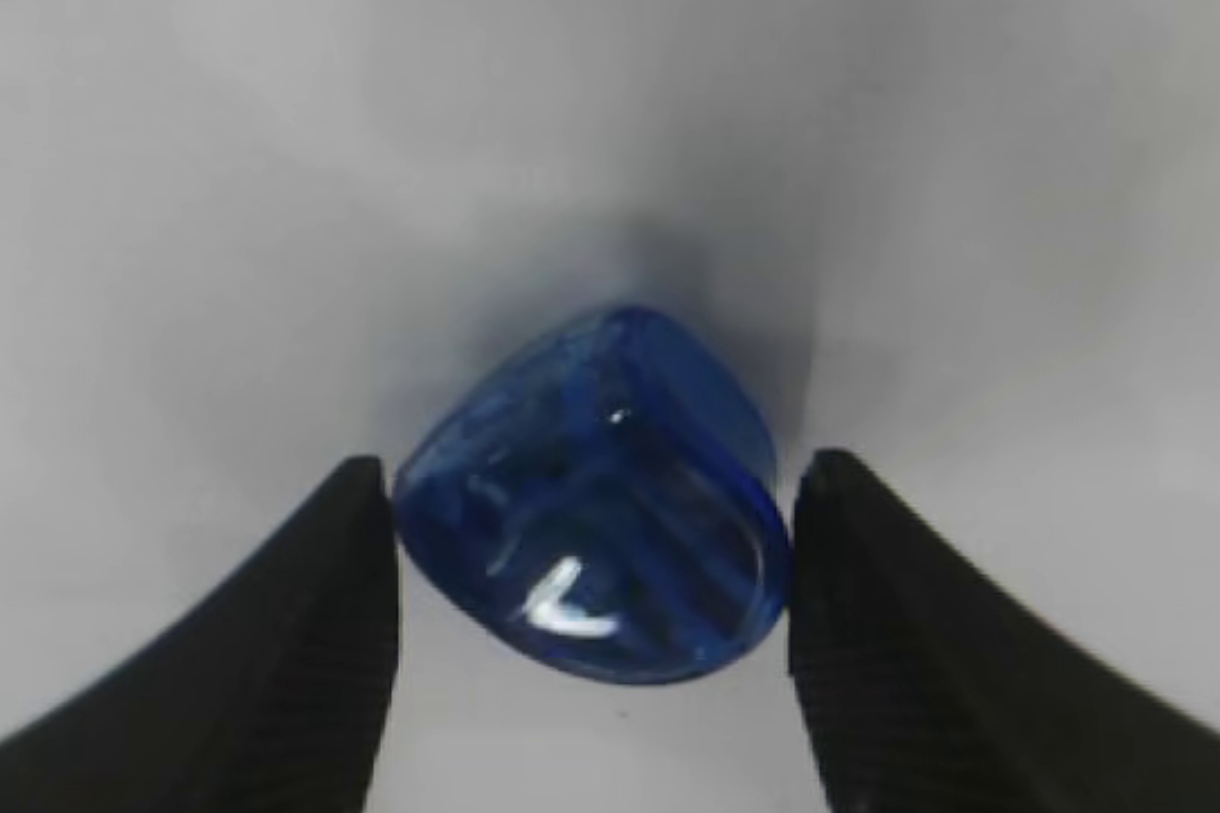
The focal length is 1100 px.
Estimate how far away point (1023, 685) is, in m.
0.075
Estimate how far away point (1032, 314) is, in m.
0.122
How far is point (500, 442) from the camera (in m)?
0.113
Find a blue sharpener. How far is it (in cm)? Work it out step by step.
Position in the image: (595, 525)
Edges: (482, 379), (753, 650)
Apparent size = sqrt((753 - 482)**2 + (650 - 379)**2) = 383 px
Actual size ~ 4.2 cm
Distance from the camera = focal length * actual size / apparent size = 1100 * 4.2 / 383 = 12.1 cm
